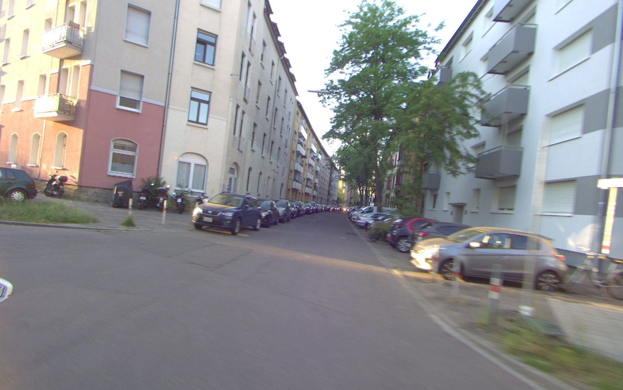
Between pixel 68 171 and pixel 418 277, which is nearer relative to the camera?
pixel 418 277

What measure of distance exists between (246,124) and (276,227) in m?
9.44

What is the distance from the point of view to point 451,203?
2314 centimetres

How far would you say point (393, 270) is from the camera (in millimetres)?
9337

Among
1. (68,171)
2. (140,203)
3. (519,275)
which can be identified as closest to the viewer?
(519,275)

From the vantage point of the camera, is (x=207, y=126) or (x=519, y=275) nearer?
(x=519, y=275)

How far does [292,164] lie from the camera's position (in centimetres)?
4674

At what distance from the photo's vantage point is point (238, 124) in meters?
22.2

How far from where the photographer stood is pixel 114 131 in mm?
17215

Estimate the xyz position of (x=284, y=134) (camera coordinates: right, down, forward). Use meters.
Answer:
(-3.49, -8.24, 39.45)

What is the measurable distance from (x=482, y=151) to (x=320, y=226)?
11.9m

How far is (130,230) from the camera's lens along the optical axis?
10380mm

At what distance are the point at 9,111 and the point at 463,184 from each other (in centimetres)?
3232

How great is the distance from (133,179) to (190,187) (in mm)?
3105

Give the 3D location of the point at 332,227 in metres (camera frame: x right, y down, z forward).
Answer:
(1.45, 1.76, 24.07)

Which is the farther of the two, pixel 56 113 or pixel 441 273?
pixel 56 113

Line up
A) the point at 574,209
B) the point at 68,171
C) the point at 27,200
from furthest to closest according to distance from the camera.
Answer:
the point at 68,171
the point at 27,200
the point at 574,209

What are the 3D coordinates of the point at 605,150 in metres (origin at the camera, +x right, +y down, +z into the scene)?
(9.68, -1.69, 10.61)

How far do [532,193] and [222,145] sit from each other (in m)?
16.8

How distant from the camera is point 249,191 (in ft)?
90.1

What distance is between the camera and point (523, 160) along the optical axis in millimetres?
15059

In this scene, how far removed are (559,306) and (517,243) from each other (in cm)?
189

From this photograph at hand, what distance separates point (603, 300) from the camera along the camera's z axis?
25.1ft
